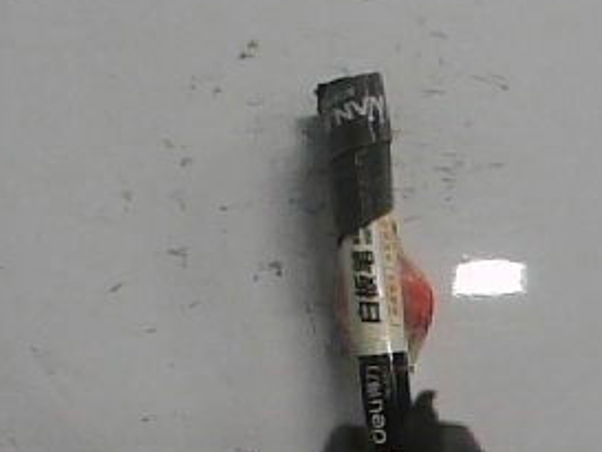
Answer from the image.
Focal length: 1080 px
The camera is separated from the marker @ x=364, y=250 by 255 millimetres.
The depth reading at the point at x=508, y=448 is 330 millimetres.
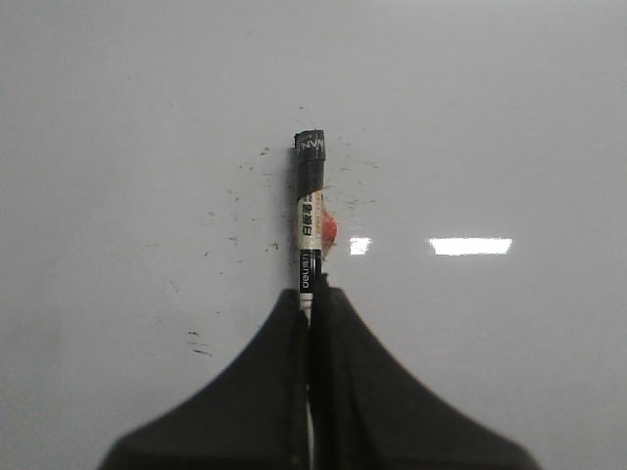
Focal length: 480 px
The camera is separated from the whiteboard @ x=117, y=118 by 350 millimetres.
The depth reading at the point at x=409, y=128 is 352 millimetres.
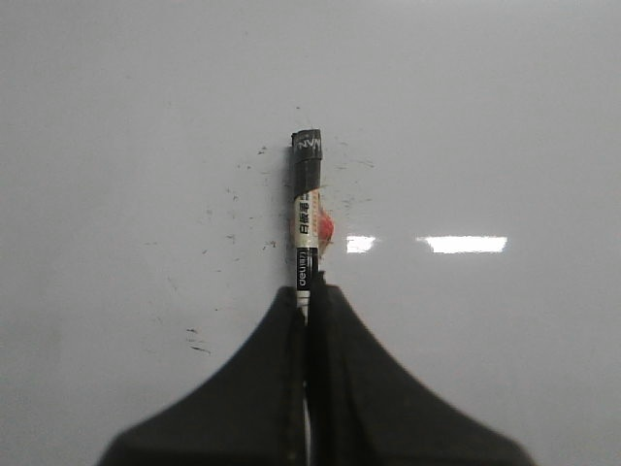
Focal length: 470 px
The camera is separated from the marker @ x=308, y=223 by 235 millimetres.
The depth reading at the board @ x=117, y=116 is 350 millimetres.
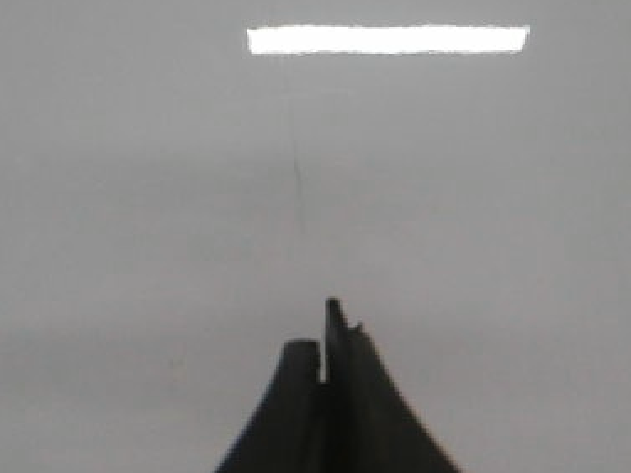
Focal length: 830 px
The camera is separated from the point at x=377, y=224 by 317 millimetres.
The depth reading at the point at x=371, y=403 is 94 millimetres.
